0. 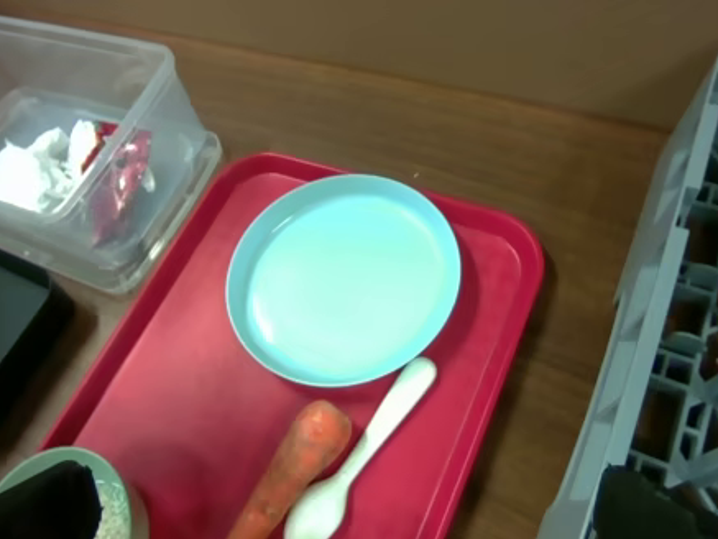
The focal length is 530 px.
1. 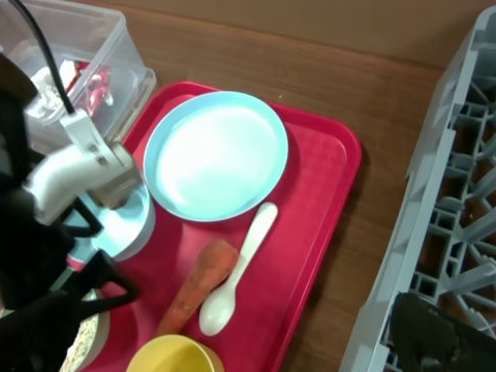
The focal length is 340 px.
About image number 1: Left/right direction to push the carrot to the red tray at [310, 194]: right.
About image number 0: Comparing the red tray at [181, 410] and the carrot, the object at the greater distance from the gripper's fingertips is the red tray.
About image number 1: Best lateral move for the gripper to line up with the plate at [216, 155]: left.
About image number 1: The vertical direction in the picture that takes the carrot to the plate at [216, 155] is up.
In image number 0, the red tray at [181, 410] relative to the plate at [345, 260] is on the left.
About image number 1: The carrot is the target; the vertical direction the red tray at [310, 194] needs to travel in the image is down.
